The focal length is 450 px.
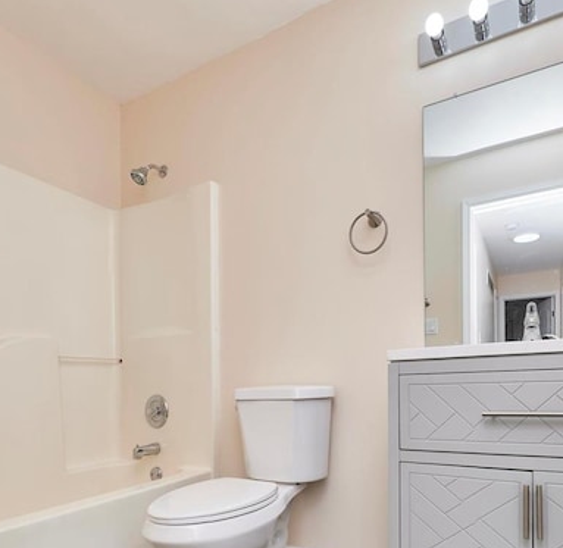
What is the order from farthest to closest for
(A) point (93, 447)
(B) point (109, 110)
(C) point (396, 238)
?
1. (B) point (109, 110)
2. (A) point (93, 447)
3. (C) point (396, 238)

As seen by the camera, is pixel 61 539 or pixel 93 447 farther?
pixel 93 447

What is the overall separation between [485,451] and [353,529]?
887 mm

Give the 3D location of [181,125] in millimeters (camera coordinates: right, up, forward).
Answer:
(-531, 782, 2528)

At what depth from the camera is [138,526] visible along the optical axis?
1.63 metres

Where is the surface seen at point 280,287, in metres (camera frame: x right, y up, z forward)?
(0.00, -0.07, 2.05)

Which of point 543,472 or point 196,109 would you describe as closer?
point 543,472

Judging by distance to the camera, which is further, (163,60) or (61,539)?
(163,60)

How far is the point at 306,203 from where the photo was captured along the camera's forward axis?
2.04m

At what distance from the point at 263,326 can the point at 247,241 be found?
16.5 inches

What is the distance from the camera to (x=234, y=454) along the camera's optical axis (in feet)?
6.69

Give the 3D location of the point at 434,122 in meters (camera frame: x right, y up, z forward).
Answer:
(0.58, 0.57, 1.77)

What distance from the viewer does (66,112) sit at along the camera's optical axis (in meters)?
2.53

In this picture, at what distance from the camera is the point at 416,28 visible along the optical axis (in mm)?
1876

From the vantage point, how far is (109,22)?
225 centimetres

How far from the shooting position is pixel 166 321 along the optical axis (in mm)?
2346

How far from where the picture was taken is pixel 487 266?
161 centimetres

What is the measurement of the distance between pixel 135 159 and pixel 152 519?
2.06m

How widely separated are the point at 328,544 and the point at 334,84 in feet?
6.36

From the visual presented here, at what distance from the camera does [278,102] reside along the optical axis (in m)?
2.19

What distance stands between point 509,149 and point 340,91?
752 millimetres

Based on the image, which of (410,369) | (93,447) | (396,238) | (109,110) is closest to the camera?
(410,369)

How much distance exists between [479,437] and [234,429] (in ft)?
4.13
